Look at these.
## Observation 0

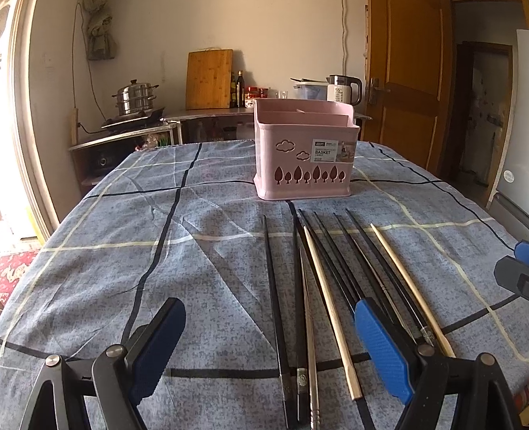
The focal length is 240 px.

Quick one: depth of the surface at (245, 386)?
126 millimetres

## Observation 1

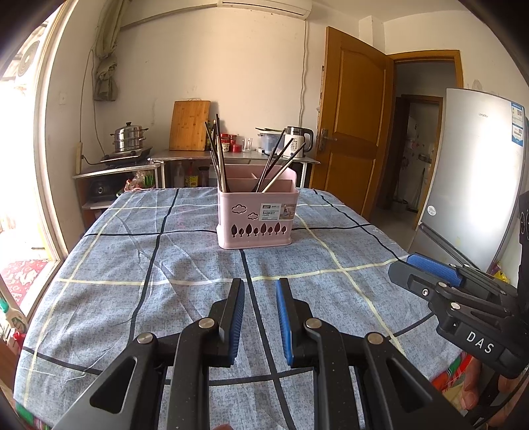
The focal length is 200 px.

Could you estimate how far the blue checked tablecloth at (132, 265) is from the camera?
298 millimetres

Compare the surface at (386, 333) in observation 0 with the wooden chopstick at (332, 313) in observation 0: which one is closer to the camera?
The surface at (386, 333) in observation 0

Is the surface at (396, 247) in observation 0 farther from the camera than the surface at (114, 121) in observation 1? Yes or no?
No

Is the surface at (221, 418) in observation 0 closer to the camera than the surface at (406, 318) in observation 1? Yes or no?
Yes

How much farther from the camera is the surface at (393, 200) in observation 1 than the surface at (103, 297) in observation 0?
2775 millimetres

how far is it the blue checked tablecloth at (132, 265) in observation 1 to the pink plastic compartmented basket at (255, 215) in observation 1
238 millimetres

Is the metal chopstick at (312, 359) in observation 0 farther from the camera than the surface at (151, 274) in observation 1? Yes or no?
No

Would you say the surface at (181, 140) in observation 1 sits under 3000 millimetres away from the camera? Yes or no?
Yes

